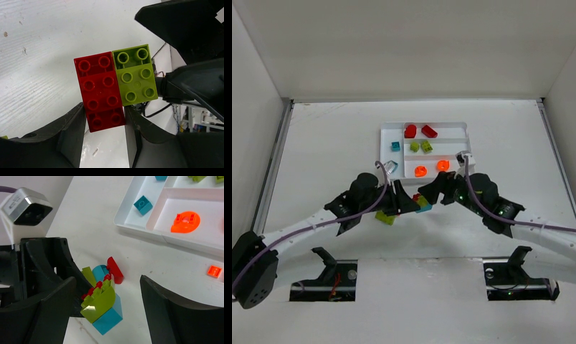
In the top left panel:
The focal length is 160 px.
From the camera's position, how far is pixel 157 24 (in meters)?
0.161

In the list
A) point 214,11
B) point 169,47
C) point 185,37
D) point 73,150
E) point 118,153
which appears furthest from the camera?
point 169,47

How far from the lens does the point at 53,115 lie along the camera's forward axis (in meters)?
0.248

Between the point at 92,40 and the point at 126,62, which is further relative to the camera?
the point at 92,40

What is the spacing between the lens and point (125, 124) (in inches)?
5.14

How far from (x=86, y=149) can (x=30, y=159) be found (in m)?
0.283

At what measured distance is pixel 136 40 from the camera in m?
0.453

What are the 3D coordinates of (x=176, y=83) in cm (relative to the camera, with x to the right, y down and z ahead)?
(4.4, 0.0, 10.8)

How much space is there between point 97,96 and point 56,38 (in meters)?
0.156

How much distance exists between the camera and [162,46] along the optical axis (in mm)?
643

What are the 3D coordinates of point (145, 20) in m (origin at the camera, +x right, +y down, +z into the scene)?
(0.033, -0.062, 0.155)

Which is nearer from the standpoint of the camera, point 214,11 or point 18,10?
point 214,11

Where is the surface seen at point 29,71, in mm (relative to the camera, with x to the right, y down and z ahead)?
(-111, -17, 213)

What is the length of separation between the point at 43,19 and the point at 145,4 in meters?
0.361

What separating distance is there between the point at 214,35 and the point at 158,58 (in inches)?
17.66

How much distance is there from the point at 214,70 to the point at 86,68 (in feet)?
0.306

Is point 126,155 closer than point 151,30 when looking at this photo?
No

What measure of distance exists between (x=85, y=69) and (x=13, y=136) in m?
0.150

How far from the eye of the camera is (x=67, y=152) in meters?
0.078

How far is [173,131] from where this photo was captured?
90.6 cm

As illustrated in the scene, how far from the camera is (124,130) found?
42.7 cm

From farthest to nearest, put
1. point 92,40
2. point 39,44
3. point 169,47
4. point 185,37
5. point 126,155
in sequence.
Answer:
point 169,47, point 126,155, point 92,40, point 39,44, point 185,37

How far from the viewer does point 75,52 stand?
0.276 metres
